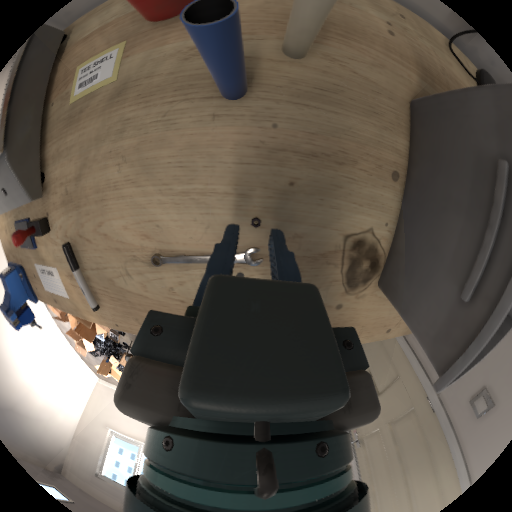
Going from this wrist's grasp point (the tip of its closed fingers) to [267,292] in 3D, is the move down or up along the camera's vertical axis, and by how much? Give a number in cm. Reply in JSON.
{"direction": "down", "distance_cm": 2.8}

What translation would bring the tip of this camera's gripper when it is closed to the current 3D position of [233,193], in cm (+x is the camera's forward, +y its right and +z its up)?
(2.0, -2.2, 4.6)

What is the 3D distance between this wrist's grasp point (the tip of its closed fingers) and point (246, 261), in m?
0.056

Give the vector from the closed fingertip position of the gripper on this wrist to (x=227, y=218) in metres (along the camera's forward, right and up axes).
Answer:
(0.032, -0.029, 0.022)

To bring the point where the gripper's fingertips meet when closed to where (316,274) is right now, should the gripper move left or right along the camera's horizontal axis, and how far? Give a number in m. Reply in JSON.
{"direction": "right", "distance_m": 0.078}

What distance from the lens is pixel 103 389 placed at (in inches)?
94.36

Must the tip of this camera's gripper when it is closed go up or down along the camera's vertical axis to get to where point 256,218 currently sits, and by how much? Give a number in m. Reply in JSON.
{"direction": "up", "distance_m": 0.020}

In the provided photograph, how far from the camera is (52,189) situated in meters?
0.165

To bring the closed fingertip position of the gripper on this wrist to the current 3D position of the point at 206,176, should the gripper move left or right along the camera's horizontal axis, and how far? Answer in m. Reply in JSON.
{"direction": "left", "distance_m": 0.049}

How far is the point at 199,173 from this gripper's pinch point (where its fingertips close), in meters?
0.088

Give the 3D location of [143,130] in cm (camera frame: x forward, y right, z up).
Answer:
(15.1, -12.4, 13.8)

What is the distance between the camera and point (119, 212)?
0.630 ft

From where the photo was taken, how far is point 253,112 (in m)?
0.150

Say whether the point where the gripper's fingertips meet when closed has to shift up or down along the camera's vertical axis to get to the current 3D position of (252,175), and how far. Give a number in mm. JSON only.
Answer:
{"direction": "up", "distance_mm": 62}

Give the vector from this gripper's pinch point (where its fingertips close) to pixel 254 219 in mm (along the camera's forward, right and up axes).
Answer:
(28, 0, 19)

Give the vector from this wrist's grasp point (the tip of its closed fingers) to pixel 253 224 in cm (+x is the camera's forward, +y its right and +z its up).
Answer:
(3.0, -0.1, 1.4)

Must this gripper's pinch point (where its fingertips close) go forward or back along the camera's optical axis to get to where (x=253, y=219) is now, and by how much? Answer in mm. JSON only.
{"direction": "forward", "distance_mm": 28}
